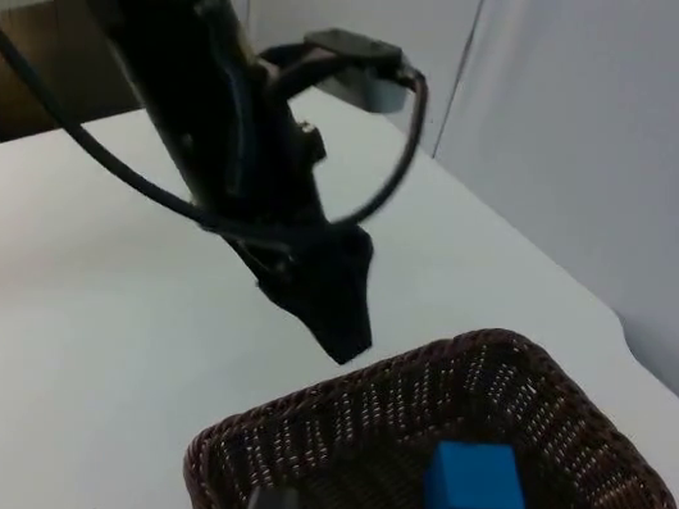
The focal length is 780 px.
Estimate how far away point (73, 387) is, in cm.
61.3
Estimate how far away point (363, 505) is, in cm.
55.7
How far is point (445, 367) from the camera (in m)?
0.593
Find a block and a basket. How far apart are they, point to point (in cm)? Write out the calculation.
Block: pixel (475, 495), depth: about 50.8 cm
Basket: pixel (244, 442), depth: about 52.9 cm
Gap in the image plane: about 15.4 cm
Depth gap = 52.9 - 50.8 = 2.1 cm
Total distance = sqrt(gap in the image plane^2 + depth gap^2) = sqrt(15.4^2 + 2.1^2) = 15.5 cm
